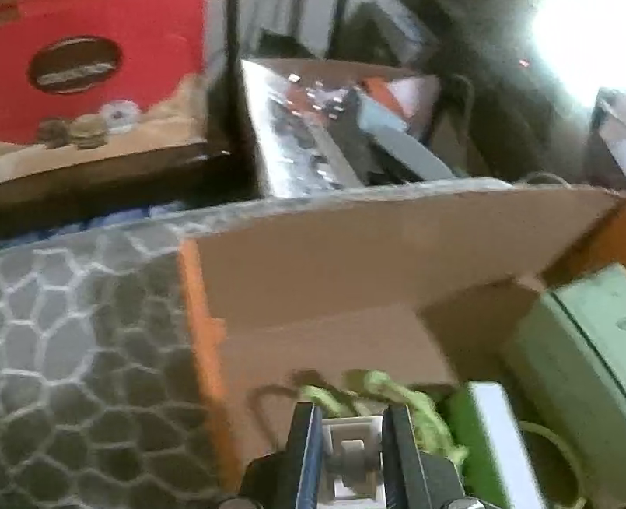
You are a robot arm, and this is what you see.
How far from the camera would you say the open cardboard box seen at column 275, row 294 is (centimetres)? Roughly is fine. Tell me briefly.
Answer:
Its depth is about 26 centimetres.
From the camera's point of view, is the grey patterned blanket seen at column 3, row 356 or the pale green tissue pack seen at column 610, row 372 farther away? Tell me briefly.
Answer:
The grey patterned blanket, by depth.
depth of the point at column 432, row 482
Use centimetres. Roughly is fine. Tell me briefly.
Answer:
Roughly 8 centimetres from the viewpoint.
Need depth of the point at column 429, row 358 from the camera. Use centimetres. Roughly is fine. Tell me briefly.
Answer:
Around 28 centimetres.
what is distance between the open cardboard box seen at column 275, row 294 and the point at column 429, row 358
Use centimetres. Roughly is fine. Tell me briefly.
Answer:
Approximately 10 centimetres.
how far apart the pale green tissue pack seen at column 610, row 372 and the grey patterned blanket seen at column 3, row 356
Use centimetres. Roughly is fine. Tell me briefly.
Answer:
I'd say 34 centimetres.
